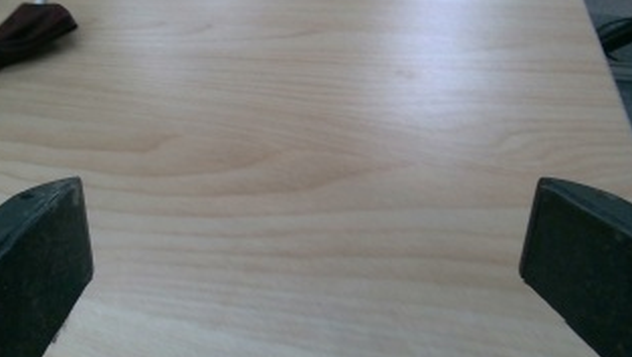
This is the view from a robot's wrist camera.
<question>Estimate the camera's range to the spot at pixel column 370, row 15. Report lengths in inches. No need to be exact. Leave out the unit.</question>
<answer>10</answer>
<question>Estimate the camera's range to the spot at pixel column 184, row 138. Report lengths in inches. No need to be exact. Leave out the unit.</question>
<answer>8</answer>
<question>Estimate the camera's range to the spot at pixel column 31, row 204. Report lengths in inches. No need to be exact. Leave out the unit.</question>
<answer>3</answer>
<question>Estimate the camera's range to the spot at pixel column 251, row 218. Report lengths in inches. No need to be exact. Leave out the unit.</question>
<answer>7</answer>
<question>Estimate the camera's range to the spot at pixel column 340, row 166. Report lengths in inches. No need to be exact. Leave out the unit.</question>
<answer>8</answer>
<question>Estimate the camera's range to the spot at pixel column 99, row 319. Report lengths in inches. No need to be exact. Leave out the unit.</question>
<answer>6</answer>
